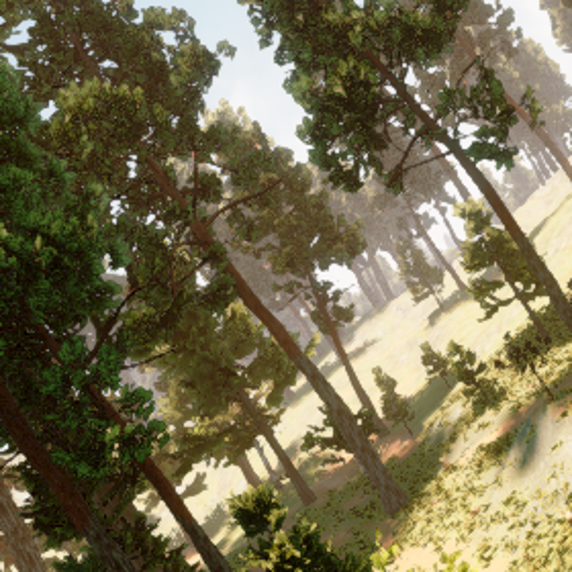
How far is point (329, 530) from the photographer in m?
33.3

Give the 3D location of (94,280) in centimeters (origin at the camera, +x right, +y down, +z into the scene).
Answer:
(-584, -9, 2135)

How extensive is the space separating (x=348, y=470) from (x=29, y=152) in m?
26.8

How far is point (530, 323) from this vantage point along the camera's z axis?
37.2m

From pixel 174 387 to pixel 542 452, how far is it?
126 feet

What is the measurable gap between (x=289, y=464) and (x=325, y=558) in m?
22.3

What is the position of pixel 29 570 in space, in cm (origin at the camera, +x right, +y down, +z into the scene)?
(-1516, 1724, 4039)

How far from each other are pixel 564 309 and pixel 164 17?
79.0 feet

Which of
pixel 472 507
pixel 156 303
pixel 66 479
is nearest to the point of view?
pixel 66 479

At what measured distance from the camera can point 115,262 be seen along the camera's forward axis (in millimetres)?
22694

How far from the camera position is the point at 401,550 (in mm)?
24787

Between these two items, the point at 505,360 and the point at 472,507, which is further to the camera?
the point at 505,360

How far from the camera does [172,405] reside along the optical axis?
5653cm

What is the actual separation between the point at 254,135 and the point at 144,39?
1305 centimetres

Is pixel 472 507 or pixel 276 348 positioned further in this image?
pixel 276 348

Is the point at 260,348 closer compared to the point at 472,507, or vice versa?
the point at 472,507

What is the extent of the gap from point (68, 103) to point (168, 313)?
31.6 feet

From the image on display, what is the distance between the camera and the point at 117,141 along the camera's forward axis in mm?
30307

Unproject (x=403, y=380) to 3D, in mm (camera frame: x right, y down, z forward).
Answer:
(11392, 9132, 60878)

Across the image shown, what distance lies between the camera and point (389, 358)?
227 feet

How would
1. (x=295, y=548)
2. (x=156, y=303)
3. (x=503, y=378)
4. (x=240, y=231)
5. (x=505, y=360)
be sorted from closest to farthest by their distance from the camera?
(x=295, y=548), (x=156, y=303), (x=503, y=378), (x=505, y=360), (x=240, y=231)

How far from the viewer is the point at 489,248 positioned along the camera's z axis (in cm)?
3449

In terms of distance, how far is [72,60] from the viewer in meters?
35.1
